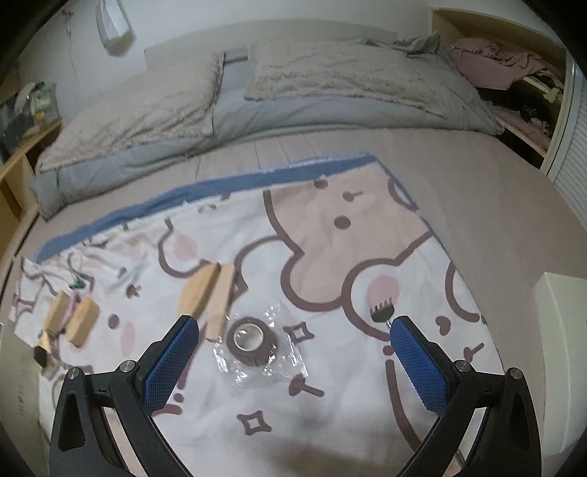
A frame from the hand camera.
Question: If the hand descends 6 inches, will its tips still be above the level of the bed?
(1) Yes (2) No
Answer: (2) No

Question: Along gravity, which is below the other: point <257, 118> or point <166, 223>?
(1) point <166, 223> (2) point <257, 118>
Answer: (1) point <166, 223>

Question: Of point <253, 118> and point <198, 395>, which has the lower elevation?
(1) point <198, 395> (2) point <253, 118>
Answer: (1) point <198, 395>

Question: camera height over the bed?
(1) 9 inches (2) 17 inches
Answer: (1) 9 inches

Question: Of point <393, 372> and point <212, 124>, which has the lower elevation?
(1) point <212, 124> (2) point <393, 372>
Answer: (2) point <393, 372>

